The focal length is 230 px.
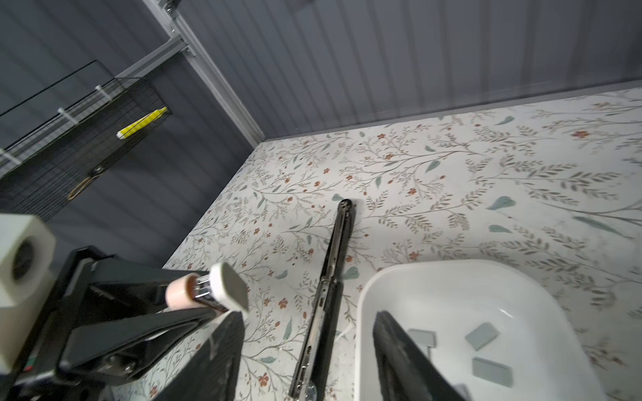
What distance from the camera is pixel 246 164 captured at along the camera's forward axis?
0.81 meters

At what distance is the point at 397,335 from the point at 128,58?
2.720 ft

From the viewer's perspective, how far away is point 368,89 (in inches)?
21.62

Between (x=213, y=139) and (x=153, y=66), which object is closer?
(x=153, y=66)

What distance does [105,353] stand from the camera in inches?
5.37

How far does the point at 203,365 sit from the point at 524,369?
28.2cm

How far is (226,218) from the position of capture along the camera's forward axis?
638mm

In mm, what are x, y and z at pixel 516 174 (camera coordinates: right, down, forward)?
(293, -27, 319)

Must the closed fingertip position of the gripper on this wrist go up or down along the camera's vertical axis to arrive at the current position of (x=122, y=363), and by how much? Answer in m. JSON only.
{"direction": "down", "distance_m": 0.061}

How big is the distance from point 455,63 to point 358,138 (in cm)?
23.1

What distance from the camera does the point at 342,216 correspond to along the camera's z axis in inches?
15.47

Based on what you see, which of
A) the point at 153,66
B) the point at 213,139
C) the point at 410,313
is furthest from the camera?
the point at 213,139

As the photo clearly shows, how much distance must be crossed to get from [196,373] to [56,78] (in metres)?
0.75

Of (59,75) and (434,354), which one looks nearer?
(434,354)

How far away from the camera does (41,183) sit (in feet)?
1.59

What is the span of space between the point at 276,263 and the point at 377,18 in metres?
0.48

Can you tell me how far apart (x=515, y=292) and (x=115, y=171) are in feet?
2.67

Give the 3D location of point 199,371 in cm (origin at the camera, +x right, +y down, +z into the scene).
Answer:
(-3.1, 4.6, 6.3)

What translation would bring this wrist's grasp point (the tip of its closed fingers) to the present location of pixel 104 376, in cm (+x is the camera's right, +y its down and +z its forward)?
(-13.4, 6.2, 5.4)

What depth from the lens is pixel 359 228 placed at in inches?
15.47

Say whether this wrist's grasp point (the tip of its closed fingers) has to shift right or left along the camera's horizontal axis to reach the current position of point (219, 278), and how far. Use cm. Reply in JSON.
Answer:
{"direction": "left", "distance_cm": 6.1}

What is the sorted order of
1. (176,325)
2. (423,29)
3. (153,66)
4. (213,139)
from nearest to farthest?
(176,325) < (423,29) < (153,66) < (213,139)

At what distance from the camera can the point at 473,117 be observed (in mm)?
420

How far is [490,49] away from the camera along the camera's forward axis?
38.9cm

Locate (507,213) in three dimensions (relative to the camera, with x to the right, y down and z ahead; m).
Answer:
(0.258, 0.023, 0.293)

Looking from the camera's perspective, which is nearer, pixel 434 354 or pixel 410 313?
pixel 434 354

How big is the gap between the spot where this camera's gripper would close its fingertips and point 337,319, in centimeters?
25.0
